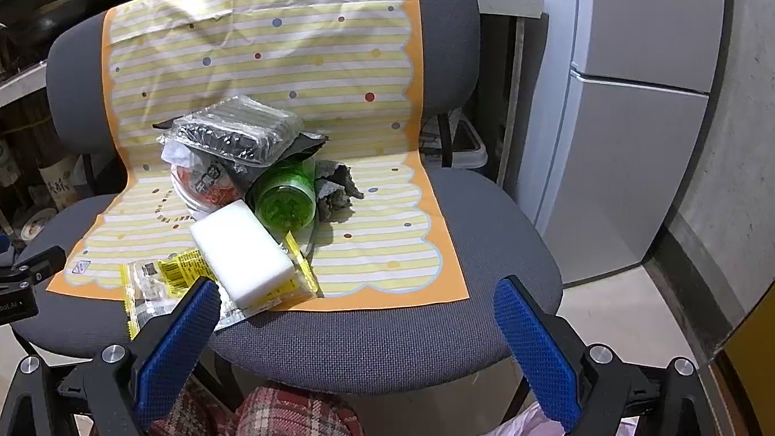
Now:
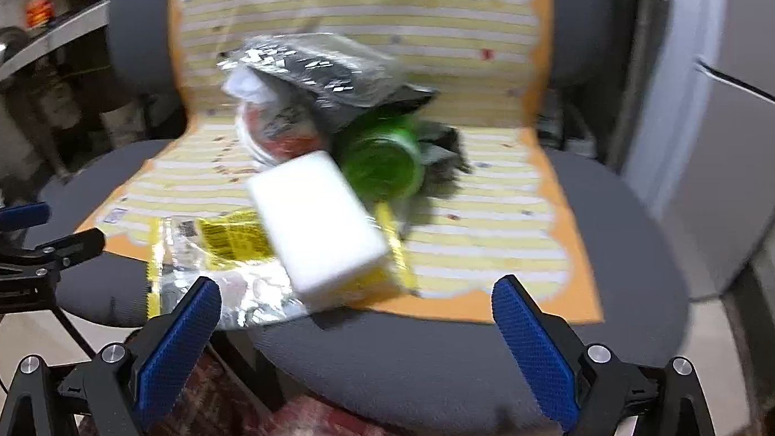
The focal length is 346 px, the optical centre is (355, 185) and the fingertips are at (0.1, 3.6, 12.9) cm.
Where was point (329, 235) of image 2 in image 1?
[252, 260]
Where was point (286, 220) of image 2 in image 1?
[220, 253]
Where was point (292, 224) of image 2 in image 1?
[225, 256]
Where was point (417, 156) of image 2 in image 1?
[311, 195]
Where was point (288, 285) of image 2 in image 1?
[228, 299]
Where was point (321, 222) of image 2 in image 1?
[245, 252]
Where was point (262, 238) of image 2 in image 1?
[205, 269]
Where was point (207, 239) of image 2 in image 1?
[165, 275]
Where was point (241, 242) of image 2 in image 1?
[190, 274]
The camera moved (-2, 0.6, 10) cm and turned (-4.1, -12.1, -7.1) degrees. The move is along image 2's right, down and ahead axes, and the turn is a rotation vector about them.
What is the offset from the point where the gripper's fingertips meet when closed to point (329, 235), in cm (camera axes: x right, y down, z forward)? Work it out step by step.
Same point in image 1: (252, 260)
Lens distortion: too large to triangulate
Estimated depth ≈ 24.2 cm
Right of the camera = (x - centre x) × depth / focal length = (329 - 355) × 24.2 / 346 = -1.8 cm
Down from the camera = (y - centre y) × depth / focal length = (235 - 185) × 24.2 / 346 = 3.5 cm
From the fingertips = (right, down, depth) - fingertips = (-1.8, 3.5, 24.2) - (0.1, 3.6, 12.9) = (-1.9, -0.1, 11.3) cm
Between the fingers? no
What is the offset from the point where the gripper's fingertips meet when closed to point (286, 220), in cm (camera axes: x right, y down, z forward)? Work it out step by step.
Same point in image 1: (220, 253)
Lens distortion: small
Without the rotation = (220, 253) rotated by (4.1, 12.1, 7.1) degrees = (294, 213)
Disparity in x = 294 - 286 = 8 px, too small to triangulate
Estimated depth ≈ 25.2 cm
Right of the camera = (x - centre x) × depth / focal length = (286 - 355) × 25.2 / 346 = -5.0 cm
Down from the camera = (y - centre y) × depth / focal length = (220 - 185) × 25.2 / 346 = 2.5 cm
From the fingertips = (right, down, depth) - fingertips = (-5.0, 2.5, 25.2) - (0.1, 3.6, 12.9) = (-5.1, -1.1, 12.3) cm
Between the fingers? no
